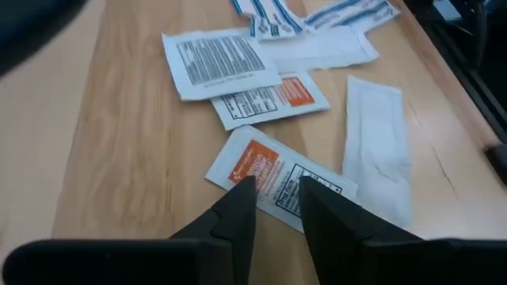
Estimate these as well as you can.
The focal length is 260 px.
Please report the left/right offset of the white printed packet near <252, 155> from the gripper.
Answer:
In the left-right direction, the white printed packet near <252, 155> is displaced from the claw by 12 mm to the left.
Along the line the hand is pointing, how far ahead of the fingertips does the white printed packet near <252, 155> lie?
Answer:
The forward offset of the white printed packet near <252, 155> from the gripper's fingertips along the approach axis is 11 mm.
